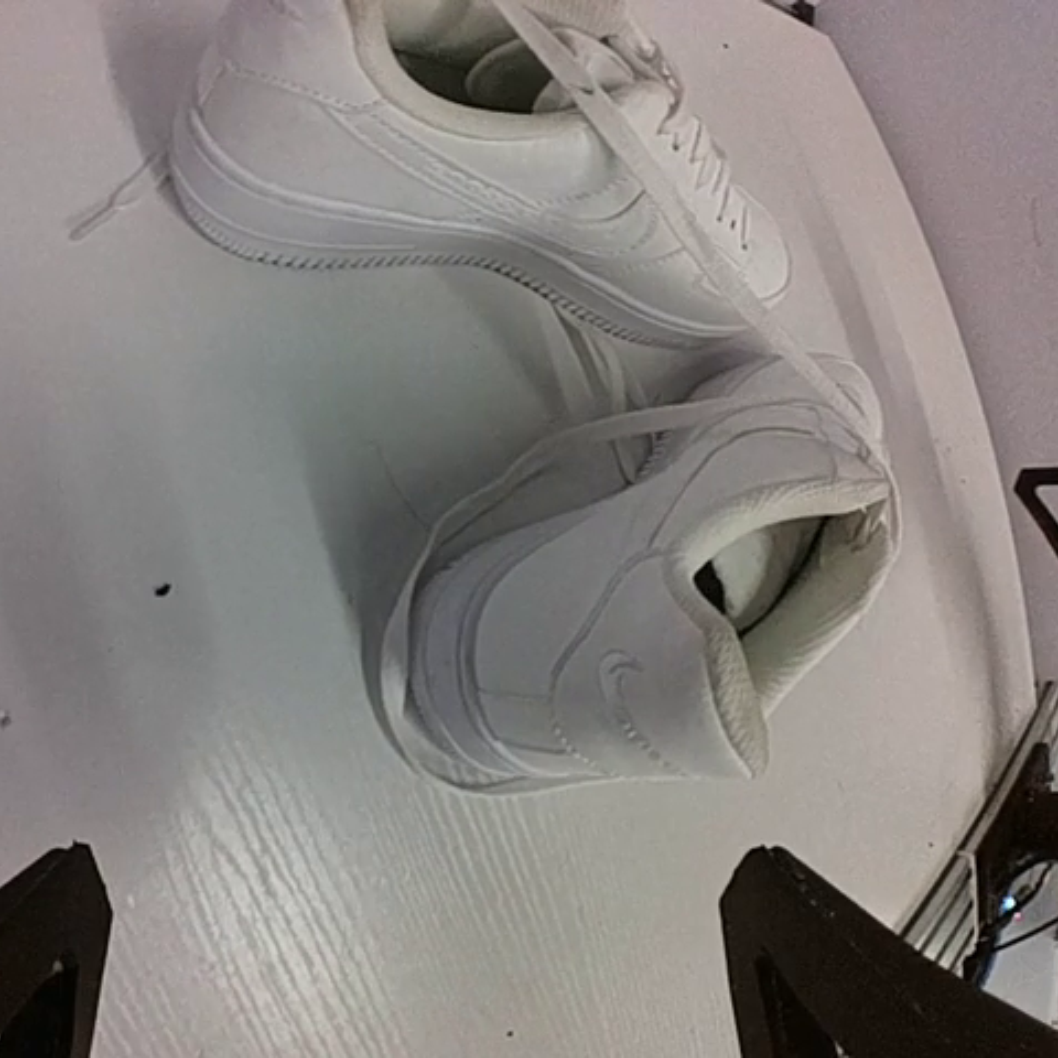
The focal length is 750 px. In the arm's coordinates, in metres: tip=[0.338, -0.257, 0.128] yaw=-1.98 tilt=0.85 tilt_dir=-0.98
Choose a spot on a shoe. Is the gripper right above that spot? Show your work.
Shoe: at (351, 133)
Where the gripper would land: (198, 785)
Error right in the image ≈ 0.005 m
Error up in the image ≈ 0.161 m
Image right, in the arm's axes = (cos(yaw), sin(yaw)) = (cos(-1.98), sin(-1.98)) = (-0.398, -0.917)
Image up, in the arm's axes = (-sin(yaw), cos(yaw)) = (0.917, -0.398)
Move = error right × image right + error up × image up = 0.005 × (-0.398, -0.917) + 0.161 × (0.917, -0.398) = (0.146, -0.069) m
New position = tip + move = (0.338, -0.257) + (0.146, -0.069) = (0.484, -0.326) m
Distance to move = √(0.146² + (-0.069)²) = 0.161 m
Lined up (within 0.02 m)? 0.161 ≥ 0.02, so no
